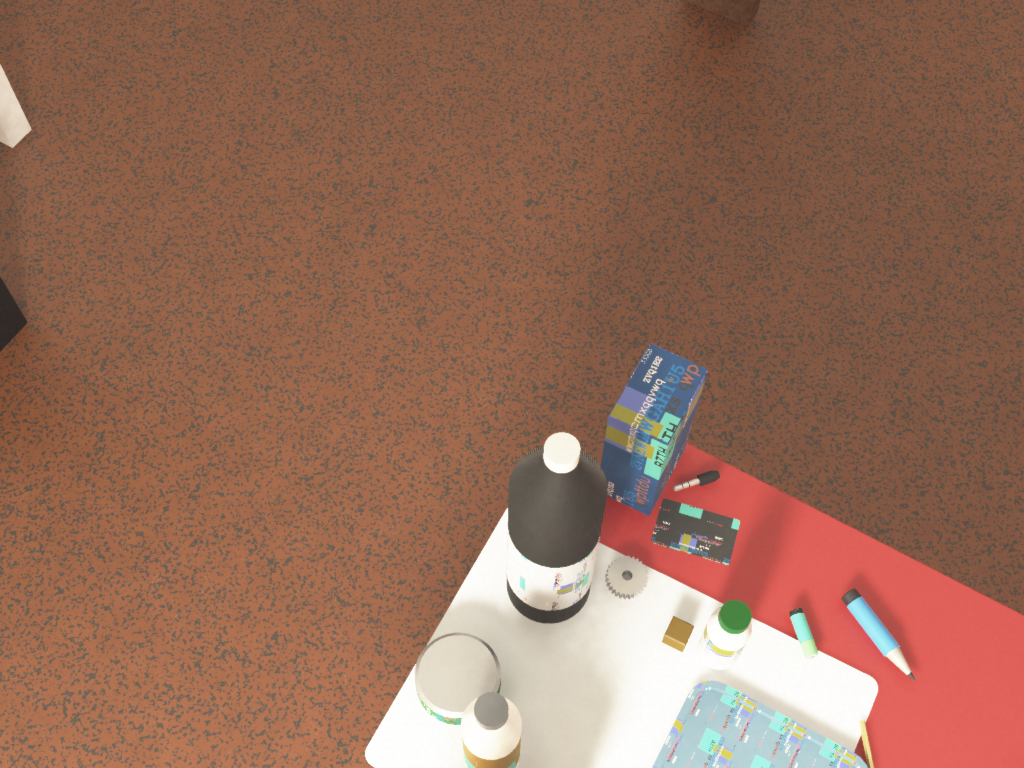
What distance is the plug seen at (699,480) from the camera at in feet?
4.5
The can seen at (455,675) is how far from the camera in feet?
4.0
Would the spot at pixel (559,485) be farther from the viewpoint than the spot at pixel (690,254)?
no
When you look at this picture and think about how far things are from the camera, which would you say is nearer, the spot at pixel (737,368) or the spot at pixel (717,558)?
spot at pixel (717,558)
